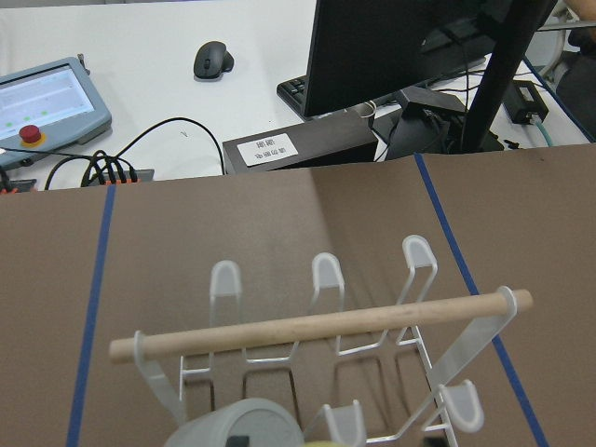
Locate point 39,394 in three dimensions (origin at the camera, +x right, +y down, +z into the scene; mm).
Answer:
(-231, 153, 382)

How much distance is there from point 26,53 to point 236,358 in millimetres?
833

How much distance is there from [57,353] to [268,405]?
270 mm

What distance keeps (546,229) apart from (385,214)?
0.196 m

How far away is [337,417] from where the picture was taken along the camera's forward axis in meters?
0.234

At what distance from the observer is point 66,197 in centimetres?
51.9

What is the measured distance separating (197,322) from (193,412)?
8.5 centimetres

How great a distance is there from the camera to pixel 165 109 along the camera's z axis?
0.788 metres

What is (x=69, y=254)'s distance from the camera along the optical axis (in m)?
0.471

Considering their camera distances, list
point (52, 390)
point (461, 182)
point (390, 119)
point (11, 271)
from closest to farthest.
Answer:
point (52, 390) < point (11, 271) < point (461, 182) < point (390, 119)

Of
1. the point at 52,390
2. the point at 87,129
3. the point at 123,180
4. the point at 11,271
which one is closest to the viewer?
the point at 52,390

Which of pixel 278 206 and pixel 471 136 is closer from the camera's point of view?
pixel 278 206

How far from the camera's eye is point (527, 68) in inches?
35.83

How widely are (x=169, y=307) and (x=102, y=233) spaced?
130mm

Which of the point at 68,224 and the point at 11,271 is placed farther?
the point at 68,224

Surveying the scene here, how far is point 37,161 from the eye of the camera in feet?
2.248

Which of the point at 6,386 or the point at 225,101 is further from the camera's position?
the point at 225,101

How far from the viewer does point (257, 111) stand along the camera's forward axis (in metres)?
0.796

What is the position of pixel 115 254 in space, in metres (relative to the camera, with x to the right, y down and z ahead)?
(-0.201, 0.036, 0.474)

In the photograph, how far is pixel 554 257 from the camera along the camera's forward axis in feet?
1.631

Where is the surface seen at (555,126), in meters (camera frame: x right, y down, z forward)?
(0.482, -0.180, 0.808)

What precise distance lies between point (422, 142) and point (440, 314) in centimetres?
49.9

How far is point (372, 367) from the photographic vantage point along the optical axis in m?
0.409
